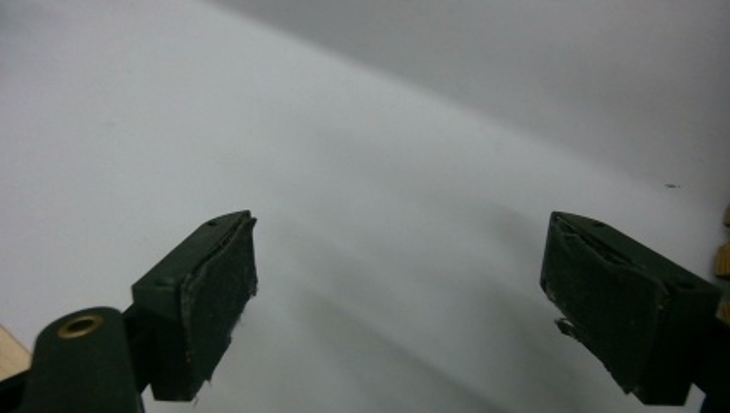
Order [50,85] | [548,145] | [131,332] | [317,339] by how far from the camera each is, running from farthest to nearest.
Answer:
1. [50,85]
2. [548,145]
3. [317,339]
4. [131,332]

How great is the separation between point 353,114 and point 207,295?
0.330ft

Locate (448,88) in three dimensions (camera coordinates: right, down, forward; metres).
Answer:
(0.034, -0.048, 0.151)

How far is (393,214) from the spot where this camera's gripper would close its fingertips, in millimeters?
19

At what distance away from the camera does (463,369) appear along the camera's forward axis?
0.109 metres

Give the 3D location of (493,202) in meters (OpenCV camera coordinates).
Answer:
(0.045, -0.001, 0.129)

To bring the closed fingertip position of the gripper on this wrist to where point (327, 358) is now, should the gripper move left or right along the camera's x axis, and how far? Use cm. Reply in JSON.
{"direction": "left", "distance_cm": 2.0}

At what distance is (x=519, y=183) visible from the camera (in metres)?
0.132

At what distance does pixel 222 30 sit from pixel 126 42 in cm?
4.8

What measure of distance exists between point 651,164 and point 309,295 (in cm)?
12.7

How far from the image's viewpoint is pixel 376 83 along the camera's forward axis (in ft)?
0.511

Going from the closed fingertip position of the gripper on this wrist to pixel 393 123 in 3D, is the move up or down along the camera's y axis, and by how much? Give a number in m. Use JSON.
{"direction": "up", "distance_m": 0.039}

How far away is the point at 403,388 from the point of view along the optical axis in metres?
0.108

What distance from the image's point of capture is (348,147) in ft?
0.472

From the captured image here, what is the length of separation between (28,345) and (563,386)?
16.7 centimetres

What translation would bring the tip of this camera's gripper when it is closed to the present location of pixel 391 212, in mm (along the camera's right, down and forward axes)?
(1, -4, 19)

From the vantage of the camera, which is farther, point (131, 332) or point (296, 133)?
point (296, 133)

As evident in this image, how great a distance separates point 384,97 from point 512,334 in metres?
0.099

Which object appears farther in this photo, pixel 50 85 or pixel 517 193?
pixel 50 85

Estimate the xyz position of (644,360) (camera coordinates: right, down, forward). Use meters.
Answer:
(0.047, 0.026, 0.063)

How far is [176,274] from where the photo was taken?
0.208 feet

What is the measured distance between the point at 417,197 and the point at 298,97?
0.220 feet

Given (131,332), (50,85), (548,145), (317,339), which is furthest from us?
(50,85)

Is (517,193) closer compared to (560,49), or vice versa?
(517,193)

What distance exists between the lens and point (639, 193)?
4.96 inches

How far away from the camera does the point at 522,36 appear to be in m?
0.160

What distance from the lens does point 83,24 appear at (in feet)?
0.616
